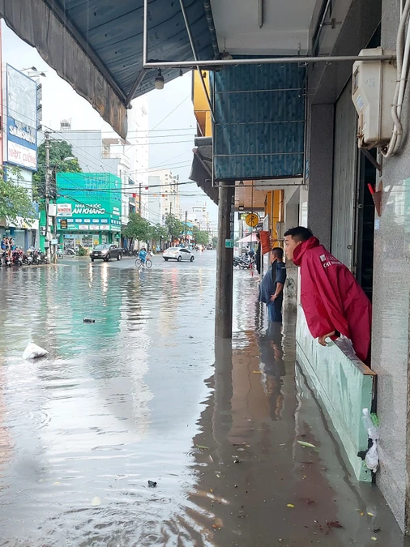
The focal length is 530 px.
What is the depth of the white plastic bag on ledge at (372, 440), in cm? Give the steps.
Edge pixels: (369, 411), (371, 471)
Actual span ≈ 36.3 cm
Span in the image = √((371 - 369)² + (471 - 411)²) = 60 px
Depth = focal length · actual span / span in the image = 530 · 36.3 / 60 = 320.6 cm
